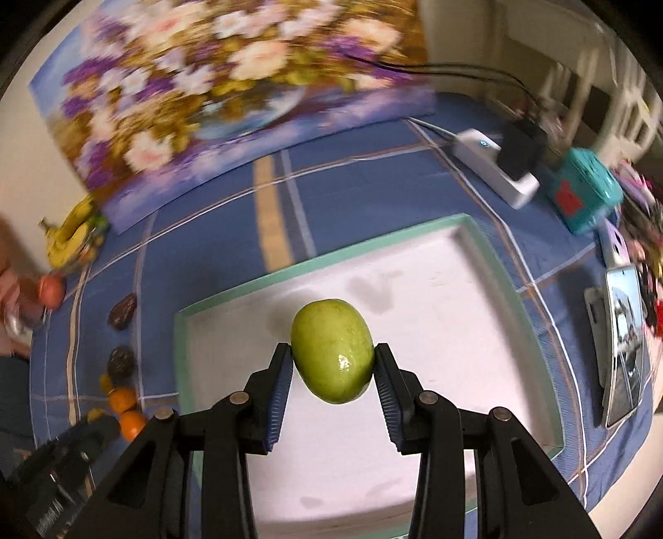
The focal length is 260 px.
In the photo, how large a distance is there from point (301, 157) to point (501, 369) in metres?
0.337

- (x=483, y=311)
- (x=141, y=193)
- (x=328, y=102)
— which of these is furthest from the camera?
(x=141, y=193)

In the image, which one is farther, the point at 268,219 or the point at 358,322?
the point at 268,219

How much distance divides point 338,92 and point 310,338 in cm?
33.8

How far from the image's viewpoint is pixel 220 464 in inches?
1.86

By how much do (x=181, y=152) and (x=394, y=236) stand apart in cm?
32.2

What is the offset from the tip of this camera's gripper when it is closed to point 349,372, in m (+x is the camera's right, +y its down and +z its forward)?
(0.007, 0.000, -0.029)

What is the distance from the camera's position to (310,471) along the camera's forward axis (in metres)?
0.165

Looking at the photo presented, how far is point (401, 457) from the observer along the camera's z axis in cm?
15.9

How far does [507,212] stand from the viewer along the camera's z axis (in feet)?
0.756

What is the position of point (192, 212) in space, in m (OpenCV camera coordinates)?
(-0.194, -0.102, 0.311)

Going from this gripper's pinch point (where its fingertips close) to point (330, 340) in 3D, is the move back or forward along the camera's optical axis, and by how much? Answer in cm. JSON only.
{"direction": "back", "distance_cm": 2.6}

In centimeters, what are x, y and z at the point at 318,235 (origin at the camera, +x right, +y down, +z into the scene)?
(-1.2, -4.9, 25.0)

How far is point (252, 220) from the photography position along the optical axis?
0.903 feet

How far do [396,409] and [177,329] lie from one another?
0.697 feet

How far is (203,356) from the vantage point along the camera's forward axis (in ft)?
0.726

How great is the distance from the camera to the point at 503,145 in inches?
7.73

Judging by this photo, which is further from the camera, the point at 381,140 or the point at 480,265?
the point at 381,140

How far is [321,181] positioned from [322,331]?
0.228 metres

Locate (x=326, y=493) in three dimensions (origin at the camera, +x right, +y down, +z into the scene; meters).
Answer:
(-0.003, 0.169, 0.155)

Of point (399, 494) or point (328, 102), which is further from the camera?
point (328, 102)

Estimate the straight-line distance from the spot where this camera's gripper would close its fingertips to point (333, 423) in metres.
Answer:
0.089

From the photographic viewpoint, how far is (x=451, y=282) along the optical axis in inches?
8.29

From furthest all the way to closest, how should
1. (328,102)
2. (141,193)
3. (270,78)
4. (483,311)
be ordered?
(141,193) > (328,102) > (270,78) > (483,311)

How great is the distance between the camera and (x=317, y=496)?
0.506 feet

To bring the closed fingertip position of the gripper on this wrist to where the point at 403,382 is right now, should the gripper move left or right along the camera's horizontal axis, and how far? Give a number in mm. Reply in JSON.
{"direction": "right", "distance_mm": 25}

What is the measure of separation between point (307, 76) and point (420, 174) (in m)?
0.201
